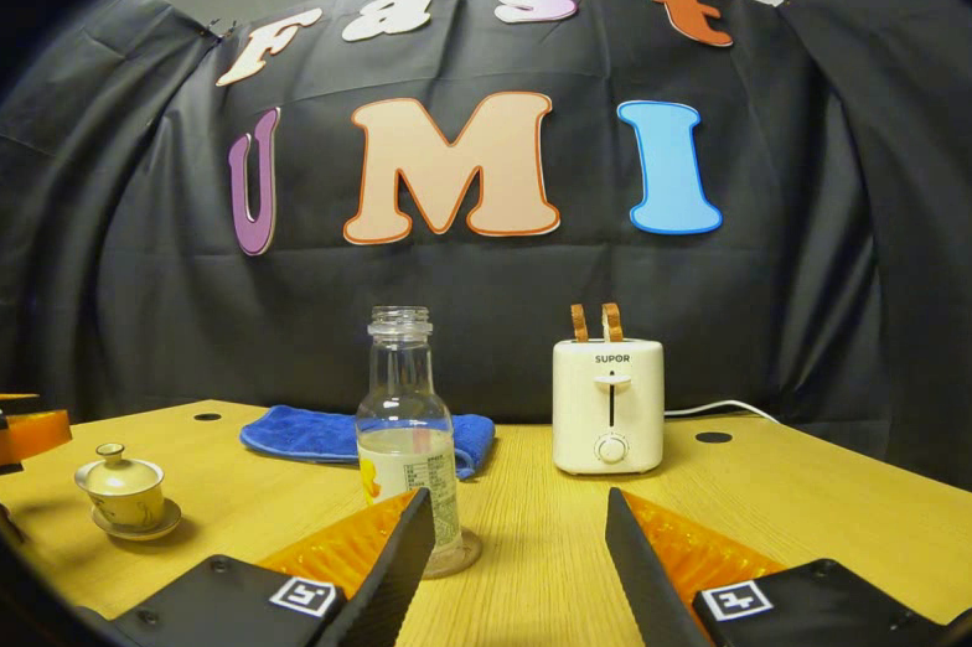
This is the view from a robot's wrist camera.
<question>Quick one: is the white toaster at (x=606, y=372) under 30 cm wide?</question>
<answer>yes</answer>
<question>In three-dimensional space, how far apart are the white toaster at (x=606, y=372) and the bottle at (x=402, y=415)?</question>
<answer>228 mm</answer>
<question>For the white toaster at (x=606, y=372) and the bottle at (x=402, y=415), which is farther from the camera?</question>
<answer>the white toaster</answer>
